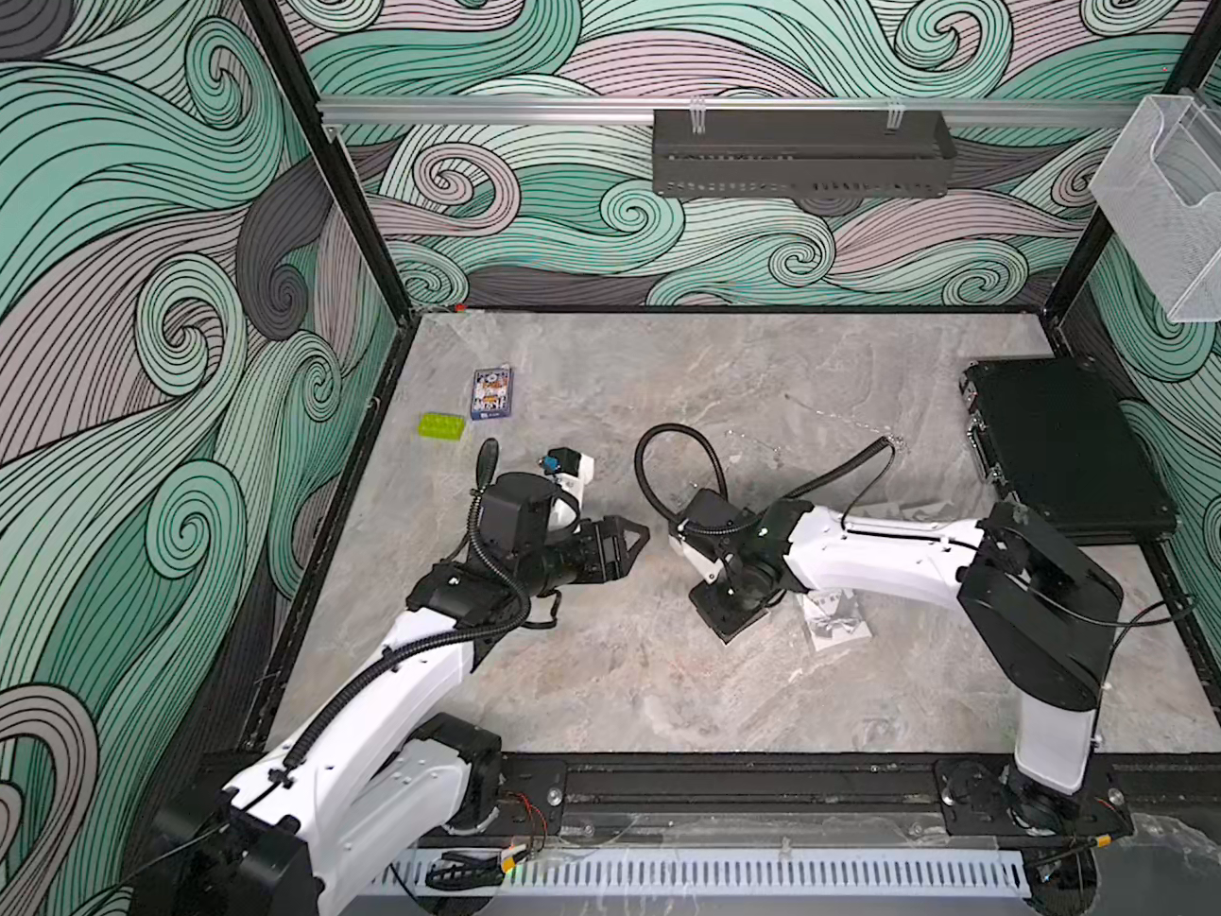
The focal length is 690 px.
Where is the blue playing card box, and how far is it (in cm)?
(492, 388), 110.4 cm
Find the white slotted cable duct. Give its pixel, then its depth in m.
(894, 868), 0.714 m
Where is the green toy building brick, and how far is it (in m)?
(447, 428), 1.055 m
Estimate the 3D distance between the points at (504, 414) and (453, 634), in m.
0.550
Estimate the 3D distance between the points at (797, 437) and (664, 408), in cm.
21.4
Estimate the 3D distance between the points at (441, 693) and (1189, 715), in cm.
83.6
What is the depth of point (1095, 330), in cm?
116.7
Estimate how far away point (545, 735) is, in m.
0.795
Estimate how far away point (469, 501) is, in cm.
99.5
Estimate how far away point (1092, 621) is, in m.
0.436
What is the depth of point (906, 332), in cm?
120.4
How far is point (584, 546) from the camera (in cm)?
73.2
